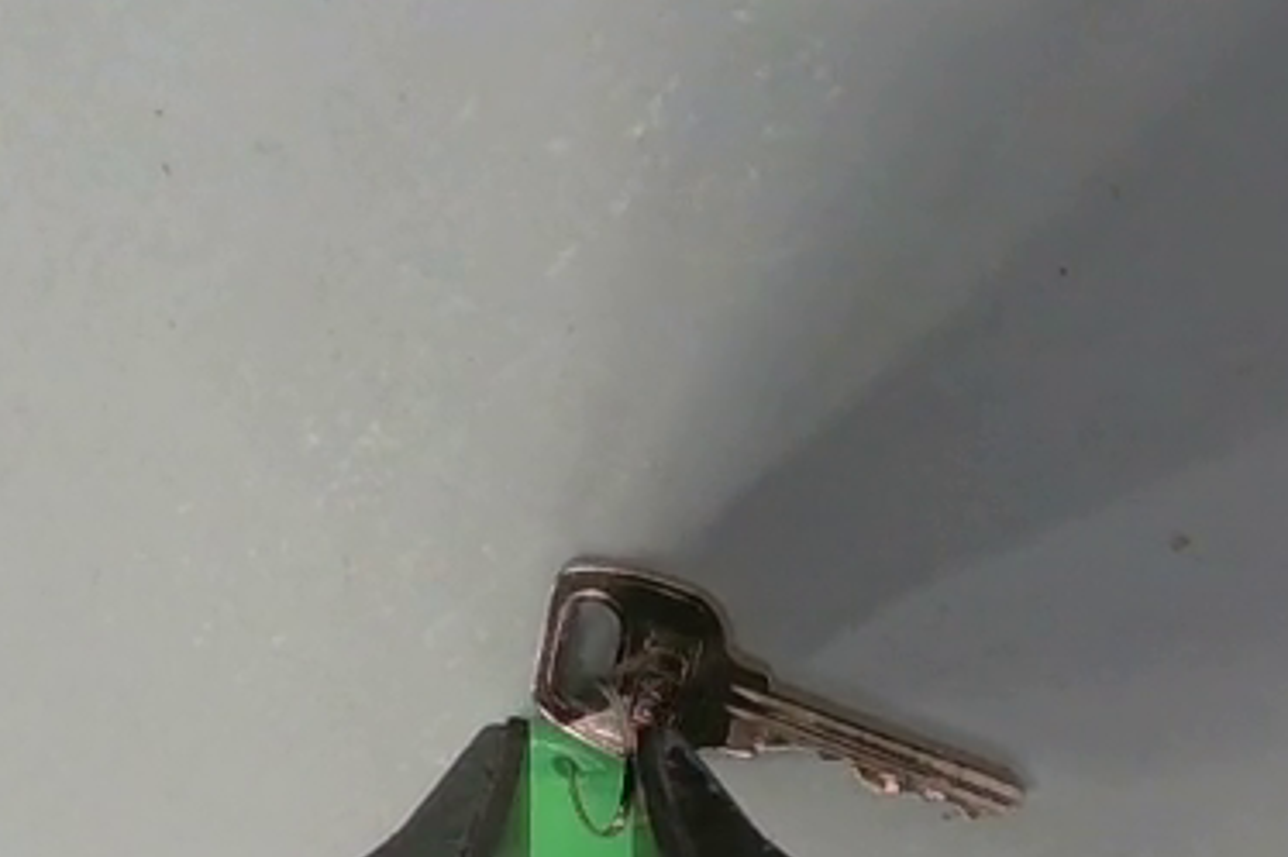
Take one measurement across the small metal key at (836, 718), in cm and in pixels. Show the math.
True size ≈ 5.2 cm
Endpoints: (543, 635), (1010, 768)
Size in the image = √((1010 - 543)² + (768 - 635)²) = 486 px
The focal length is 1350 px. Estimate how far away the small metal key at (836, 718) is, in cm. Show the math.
Depth = focal length · true size / size in the image = 1350 · 5.2 / 486 = 14.4 cm
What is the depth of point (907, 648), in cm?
13.6
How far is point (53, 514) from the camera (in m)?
0.17
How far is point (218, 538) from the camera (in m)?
0.16
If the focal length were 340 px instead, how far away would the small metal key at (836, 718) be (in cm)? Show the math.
Depth = focal length · true size / size in the image = 340 · 5.2 / 486 = 3.6 cm
